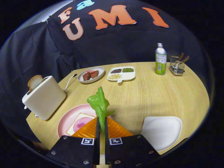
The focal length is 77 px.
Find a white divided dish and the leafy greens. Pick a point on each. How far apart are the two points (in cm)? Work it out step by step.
White divided dish: pixel (129, 75), depth ≈ 38.8 cm
Leafy greens: pixel (99, 105), depth ≈ 15.5 cm
Gap in the image plane ≈ 18.7 cm
Depth gap = 38.8 − 15.5 = 23.3 cm
Distance = √(gap in the image plane² + depth gap²) = √(18.7² + 23.3²) = 29.9 cm
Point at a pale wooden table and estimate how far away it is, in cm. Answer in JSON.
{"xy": [149, 98], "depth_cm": 24.9}
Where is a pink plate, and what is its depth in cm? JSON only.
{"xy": [68, 119], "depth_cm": 24.9}
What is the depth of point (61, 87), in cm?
55.2
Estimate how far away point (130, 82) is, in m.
0.360
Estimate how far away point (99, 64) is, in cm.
81.9
